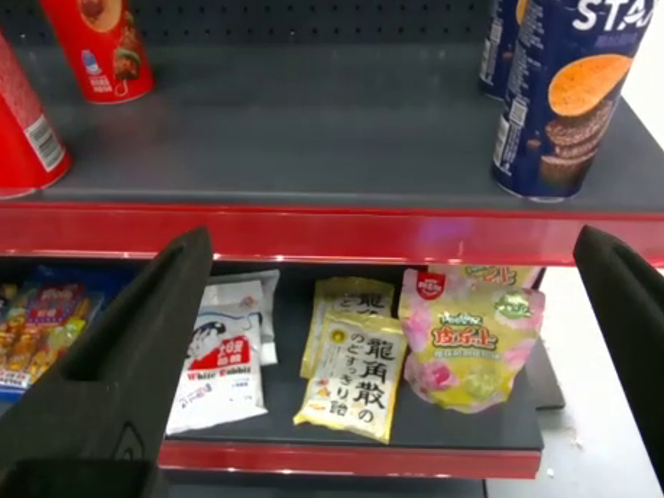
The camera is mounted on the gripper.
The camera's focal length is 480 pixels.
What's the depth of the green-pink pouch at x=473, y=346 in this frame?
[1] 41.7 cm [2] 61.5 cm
2

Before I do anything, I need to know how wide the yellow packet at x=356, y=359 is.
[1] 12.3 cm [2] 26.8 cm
1

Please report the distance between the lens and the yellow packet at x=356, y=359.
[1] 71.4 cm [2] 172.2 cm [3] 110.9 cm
1

